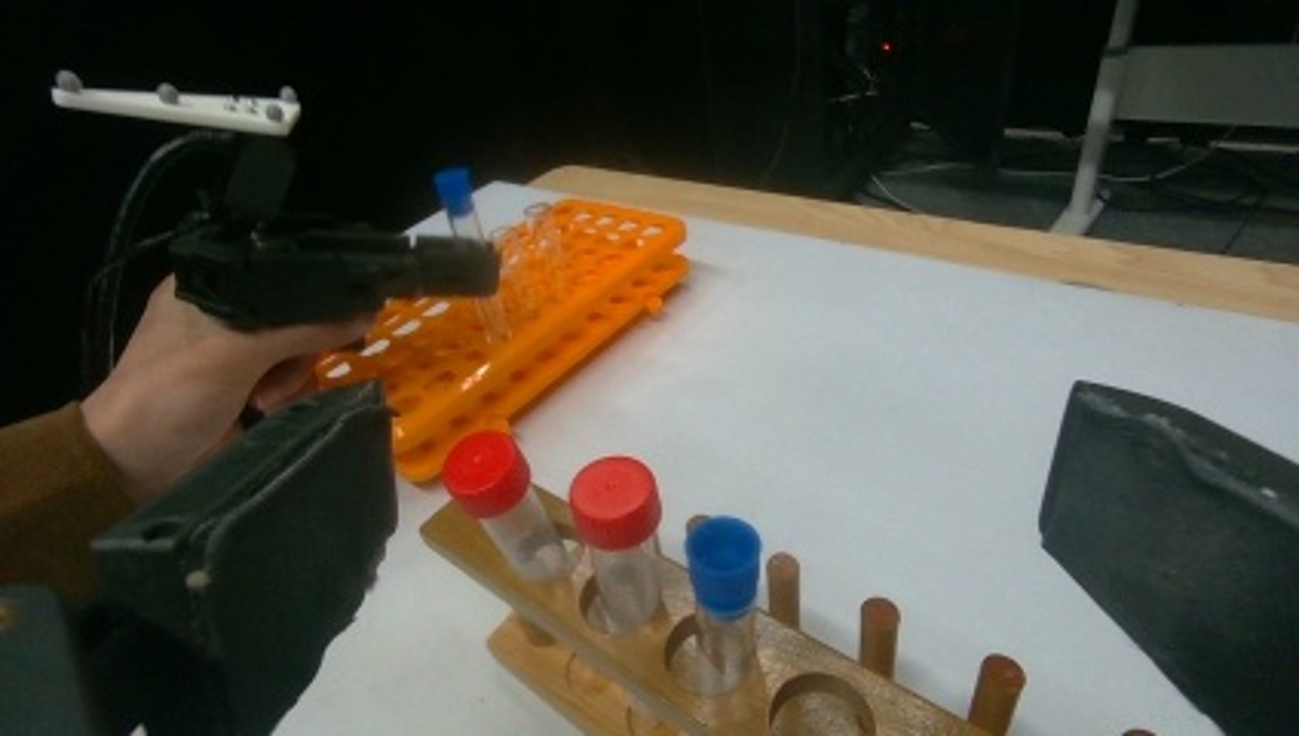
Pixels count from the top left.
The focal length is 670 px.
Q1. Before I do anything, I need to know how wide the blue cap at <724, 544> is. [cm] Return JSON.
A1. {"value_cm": 1.5}

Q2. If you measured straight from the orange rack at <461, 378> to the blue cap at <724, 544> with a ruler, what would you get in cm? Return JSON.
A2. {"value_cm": 23.7}

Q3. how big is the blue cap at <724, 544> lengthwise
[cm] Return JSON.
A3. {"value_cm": 2.1}

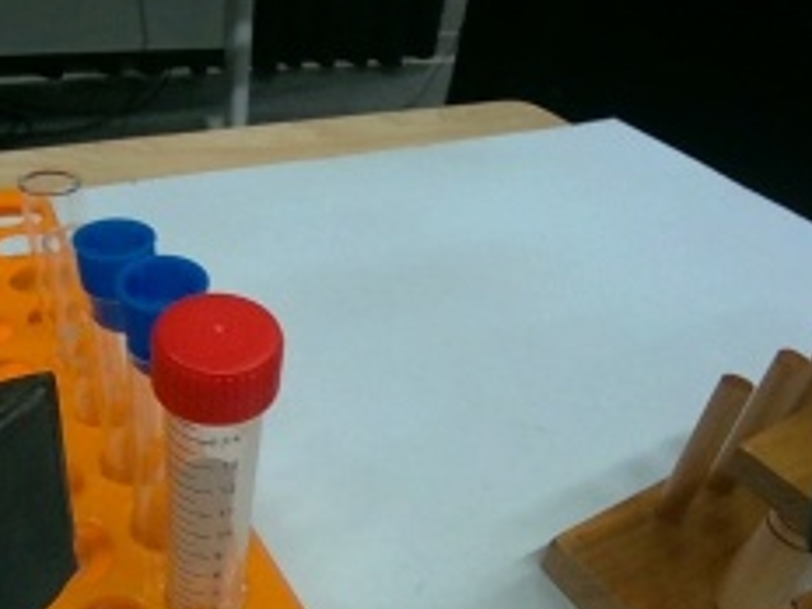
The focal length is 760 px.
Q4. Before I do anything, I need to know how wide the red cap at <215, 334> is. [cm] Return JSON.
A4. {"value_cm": 2.0}

